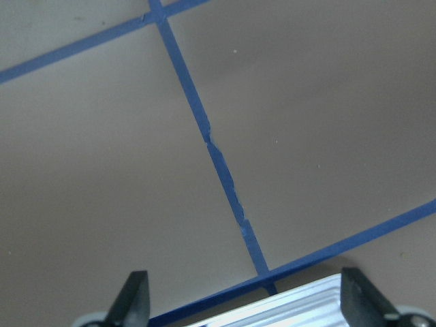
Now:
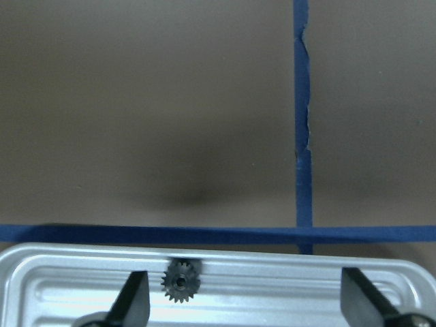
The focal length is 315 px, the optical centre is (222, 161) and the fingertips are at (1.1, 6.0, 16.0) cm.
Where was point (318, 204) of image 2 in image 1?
[267, 253]
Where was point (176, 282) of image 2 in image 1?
out of view
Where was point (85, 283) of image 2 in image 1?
out of view
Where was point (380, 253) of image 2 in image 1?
[323, 270]
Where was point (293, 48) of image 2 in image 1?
[208, 150]
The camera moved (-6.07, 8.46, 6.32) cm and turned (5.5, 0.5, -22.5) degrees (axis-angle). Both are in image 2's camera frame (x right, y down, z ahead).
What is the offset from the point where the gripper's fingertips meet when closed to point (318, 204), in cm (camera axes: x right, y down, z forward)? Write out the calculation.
Match in image 1: (267, 253)
Lens distortion: small
Corrected for the turn = (267, 253) rotated by (-5.5, -0.5, 22.5) degrees = (220, 296)
Shift in x = 220 - 318 = -98 px
Pixels from centre = 220 - 222 = -2 px
Depth = (focal length · move right - pixels from centre · move ahead) / shift = (315 · (-6.07) - (-2) · 6.32) / (-98) = (-1912.05 - (-12.64)) / (-98) = -1899.41 / (-98) = 19.4 cm
Right of the camera = (x - centre x) · depth / focal length = (318 - 222) · 19.4 / 315 = 5.9 cm
Down from the camera = (y - centre y) · depth / focal length = (204 - 161) · 19.4 / 315 = 2.6 cm
Offset = (right, down, depth) - fingertips = (5.9, 2.6, 19.4) - (1.1, 6.0, 16.0) = (4.8, -3.4, 3.4) cm
Would closing now pinch that exact spot? no
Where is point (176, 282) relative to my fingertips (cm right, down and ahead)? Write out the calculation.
Match in image 1: out of view, so can't triangulate
Depth ≈ 17.6 cm
Right of the camera = (x - centre x) · depth / focal length = (176 - 222) · 17.6 / 315 = -2.6 cm
Down from the camera = (y - centre y) · depth / focal length = (282 - 161) · 17.6 / 315 = 6.8 cm
Offset = (right, down, depth) - fingertips = (-2.6, 6.8, 17.6) - (1.1, 6.0, 16.0) = (-3.7, 0.8, 1.6) cm
Would closing now pinch that exact spot? no
